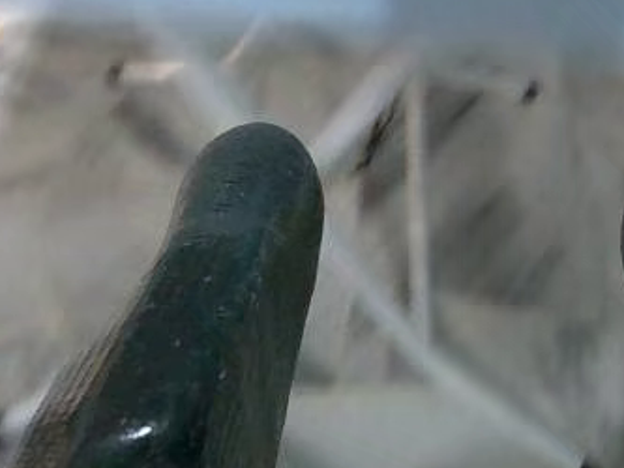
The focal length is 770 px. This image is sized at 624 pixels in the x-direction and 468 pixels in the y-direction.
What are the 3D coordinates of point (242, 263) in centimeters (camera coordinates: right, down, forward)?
(-0.6, 0.2, 7.1)

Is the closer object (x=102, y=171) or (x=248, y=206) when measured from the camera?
(x=248, y=206)

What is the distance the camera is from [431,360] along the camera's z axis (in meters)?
0.861

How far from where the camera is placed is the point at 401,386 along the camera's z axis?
2.812 ft

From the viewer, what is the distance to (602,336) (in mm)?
889

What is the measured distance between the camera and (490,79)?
1117 mm

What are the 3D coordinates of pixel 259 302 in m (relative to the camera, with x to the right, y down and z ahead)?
(-0.004, 0.006, 0.070)

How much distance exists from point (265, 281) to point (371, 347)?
81.4 centimetres

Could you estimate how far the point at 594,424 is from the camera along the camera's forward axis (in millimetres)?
843

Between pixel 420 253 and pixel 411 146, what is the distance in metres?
0.171

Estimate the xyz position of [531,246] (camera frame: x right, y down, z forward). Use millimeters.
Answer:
(278, 16, 949)

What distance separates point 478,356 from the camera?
874mm

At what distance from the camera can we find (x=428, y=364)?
863 mm

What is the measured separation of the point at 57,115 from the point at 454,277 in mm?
551

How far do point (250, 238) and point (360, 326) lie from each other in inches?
32.26

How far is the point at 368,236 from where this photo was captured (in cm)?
94.3

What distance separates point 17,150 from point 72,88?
0.115m

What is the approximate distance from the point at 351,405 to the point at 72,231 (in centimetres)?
38.4

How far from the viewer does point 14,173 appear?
3.215 ft
